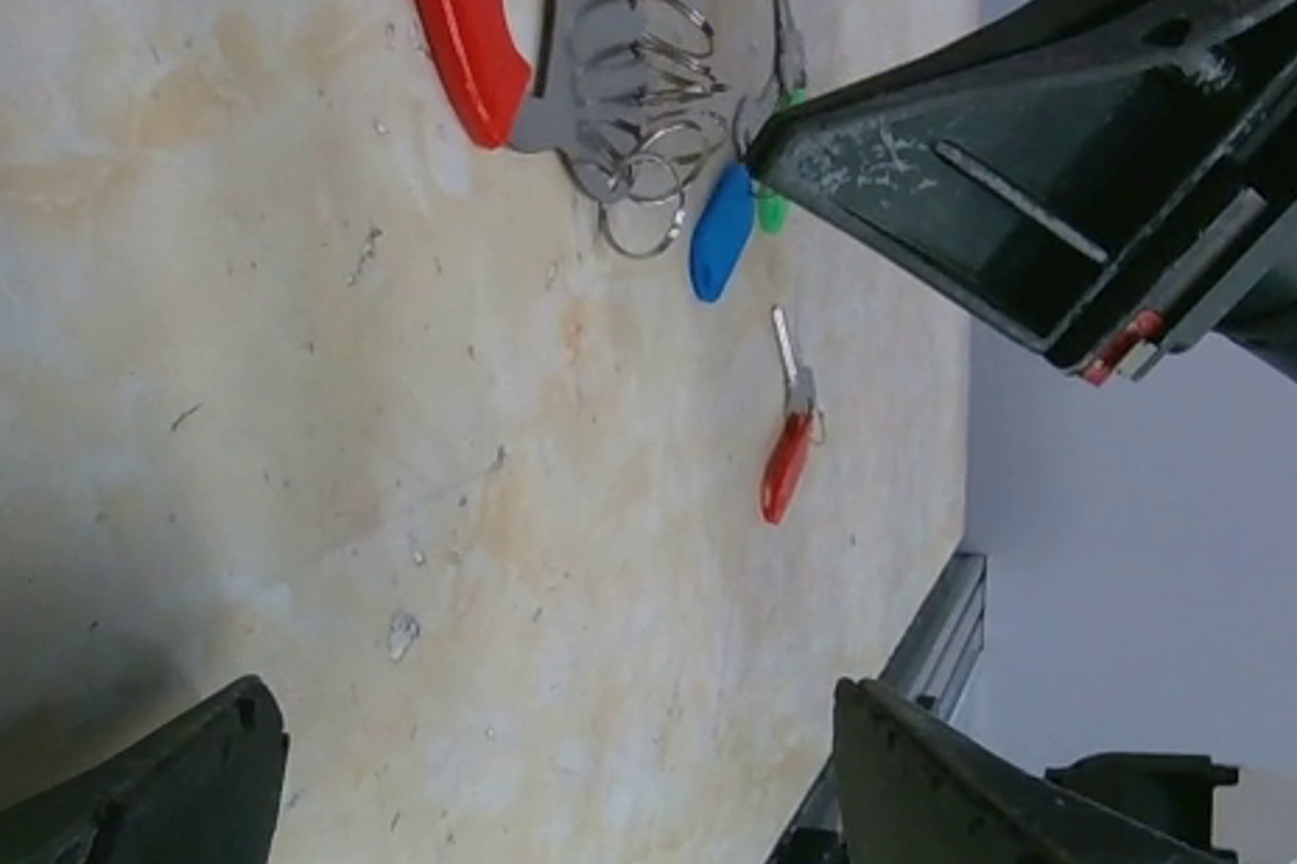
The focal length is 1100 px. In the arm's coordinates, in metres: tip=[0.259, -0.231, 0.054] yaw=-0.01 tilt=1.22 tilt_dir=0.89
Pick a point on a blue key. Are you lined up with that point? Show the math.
Blue key: pixel (722, 230)
Going straight down, the gripper lands at: (309, 684)
Gap right in the image: about 0.157 m
Gap up in the image: about 0.107 m
Image right, in the arm's axes = (cos(yaw), sin(yaw)) = (cos(-0.01), sin(-0.01)) = (1.000, -0.010)
Image up, in the arm's axes = (-sin(yaw), cos(yaw)) = (0.010, 1.000)
Move = gap right * image right + gap up * image up = 0.157 * (1.000, -0.010) + 0.107 * (0.010, 1.000) = (0.158, 0.105) m
Goal = tip + move = (0.259, -0.231) + (0.158, 0.105) = (0.417, -0.126) m
Distance to move = sqrt(0.158^2 + 0.105^2) = 0.190 m
Lined up (within 0.02 m)? 0.190 >= 0.02, so no
